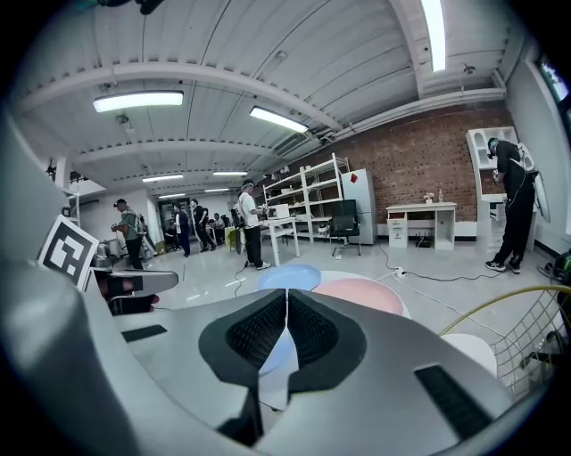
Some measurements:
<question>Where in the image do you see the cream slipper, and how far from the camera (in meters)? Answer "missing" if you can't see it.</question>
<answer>missing</answer>
<question>Estimate the distance that separates point (181, 237) and point (252, 169). Use a full sentence.</question>
<answer>Measured point to point, point (181, 237) and point (252, 169) are 3.54 m apart.</answer>
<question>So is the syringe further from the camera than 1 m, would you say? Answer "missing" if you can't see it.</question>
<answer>missing</answer>
